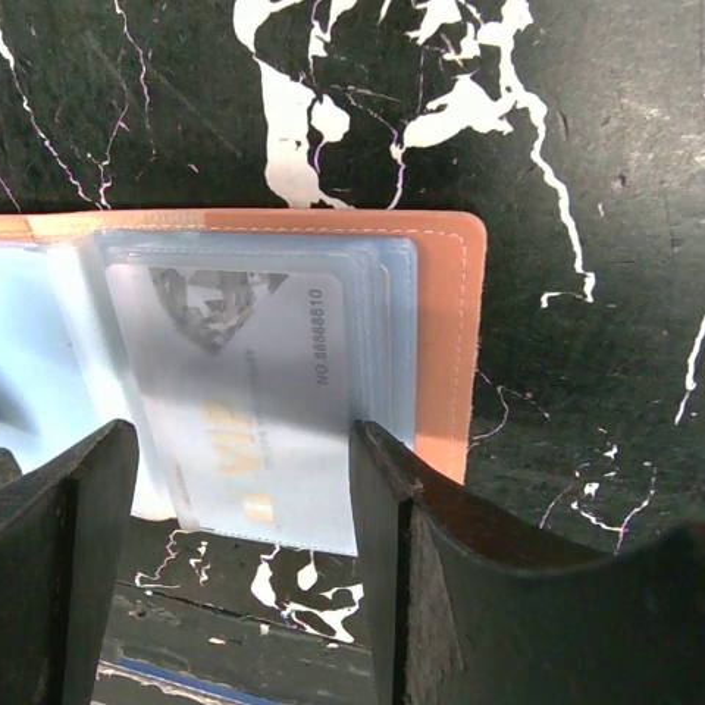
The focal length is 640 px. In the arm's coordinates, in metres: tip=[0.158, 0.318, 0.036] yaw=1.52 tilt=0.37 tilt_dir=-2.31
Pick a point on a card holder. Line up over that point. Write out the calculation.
Card holder: pixel (34, 301)
Where the gripper would land: (248, 411)
Gap right in the picture ≈ -0.057 m
Gap up in the picture ≈ 0.019 m
Picture right, in the arm's axes = (cos(yaw), sin(yaw)) = (cos(1.52), sin(1.52)) = (0.051, 0.999)
Picture up, in the arm's axes = (-sin(yaw), cos(yaw)) = (-0.999, 0.051)
Move = gap right · picture right + gap up · picture up = -0.057 · (0.051, 0.999) + 0.019 · (-0.999, 0.051) = (-0.022, -0.056) m
Target = tip + move = (0.158, 0.318) + (-0.022, -0.056) = (0.136, 0.262) m
Length of the move = √((-0.022)² + (-0.056)²) = 0.060 m
Lined up before moving (within 0.02 m)? 0.060 ≥ 0.02, so no
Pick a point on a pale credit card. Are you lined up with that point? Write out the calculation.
Pale credit card: pixel (232, 334)
Where the gripper would land: (248, 411)
Gap right in the picture ≈ -0.003 m
Gap up in the picture ≈ 0.022 m
Picture right, in the arm's axes = (cos(yaw), sin(yaw)) = (cos(1.52), sin(1.52)) = (0.051, 0.999)
Picture up, in the arm's axes = (-sin(yaw), cos(yaw)) = (-0.999, 0.051)
Move = gap right · picture right + gap up · picture up = -0.003 · (0.051, 0.999) + 0.022 · (-0.999, 0.051) = (-0.022, -0.002) m
Target = tip + move = (0.158, 0.318) + (-0.022, -0.002) = (0.136, 0.316) m
Length of the move = √((-0.022)² + (-0.002)²) = 0.022 m
Lined up (within 0.02 m)? 0.022 ≥ 0.02, so no
